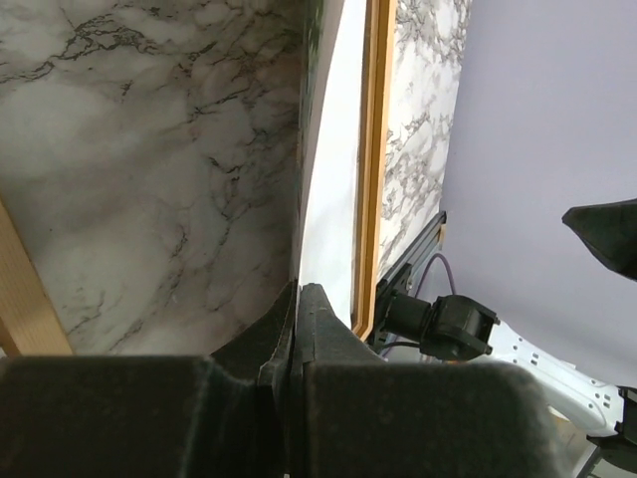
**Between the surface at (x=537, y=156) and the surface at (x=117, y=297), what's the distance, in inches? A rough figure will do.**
28

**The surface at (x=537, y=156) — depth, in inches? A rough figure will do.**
27

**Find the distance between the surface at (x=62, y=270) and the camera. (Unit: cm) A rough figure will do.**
16

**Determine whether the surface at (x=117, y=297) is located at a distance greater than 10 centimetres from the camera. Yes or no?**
Yes.

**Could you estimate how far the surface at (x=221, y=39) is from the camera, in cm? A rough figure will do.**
20

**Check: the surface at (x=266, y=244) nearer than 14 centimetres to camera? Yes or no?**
No.

